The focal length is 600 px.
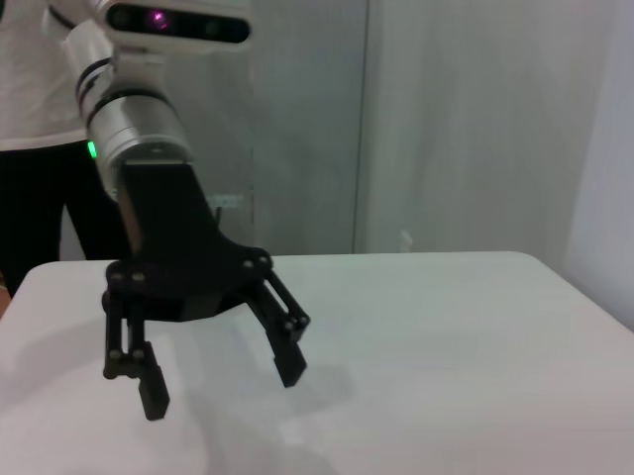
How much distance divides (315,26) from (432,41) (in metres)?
0.545

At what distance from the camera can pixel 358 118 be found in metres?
1.860

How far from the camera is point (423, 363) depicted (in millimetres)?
550

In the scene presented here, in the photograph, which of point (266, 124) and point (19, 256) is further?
point (266, 124)

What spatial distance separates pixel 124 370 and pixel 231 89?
157.4 cm

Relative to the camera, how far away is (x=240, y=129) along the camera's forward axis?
182.6cm

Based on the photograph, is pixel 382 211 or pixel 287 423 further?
pixel 382 211

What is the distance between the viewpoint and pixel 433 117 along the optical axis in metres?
1.302

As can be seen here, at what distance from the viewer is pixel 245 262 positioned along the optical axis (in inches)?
13.39

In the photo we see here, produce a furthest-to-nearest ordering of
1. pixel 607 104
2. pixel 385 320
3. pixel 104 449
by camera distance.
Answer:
pixel 607 104
pixel 385 320
pixel 104 449

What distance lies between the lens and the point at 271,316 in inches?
13.36

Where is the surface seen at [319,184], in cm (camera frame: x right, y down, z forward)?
(-1.3, -17.7, 194.1)

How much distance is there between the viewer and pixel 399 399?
499 millimetres

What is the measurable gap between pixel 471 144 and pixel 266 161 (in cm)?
88.6

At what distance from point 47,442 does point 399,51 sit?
4.192ft

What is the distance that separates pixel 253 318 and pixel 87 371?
16.2 cm

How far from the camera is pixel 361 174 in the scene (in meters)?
1.918

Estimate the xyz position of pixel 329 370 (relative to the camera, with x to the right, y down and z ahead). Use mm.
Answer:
(5, 116, 529)

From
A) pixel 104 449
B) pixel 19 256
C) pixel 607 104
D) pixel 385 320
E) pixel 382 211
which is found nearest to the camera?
pixel 104 449

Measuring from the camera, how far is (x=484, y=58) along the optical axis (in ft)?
3.472

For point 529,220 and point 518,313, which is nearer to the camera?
point 518,313

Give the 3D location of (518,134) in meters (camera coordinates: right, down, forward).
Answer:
(0.310, -0.167, 0.960)

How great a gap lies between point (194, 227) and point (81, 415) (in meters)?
0.208
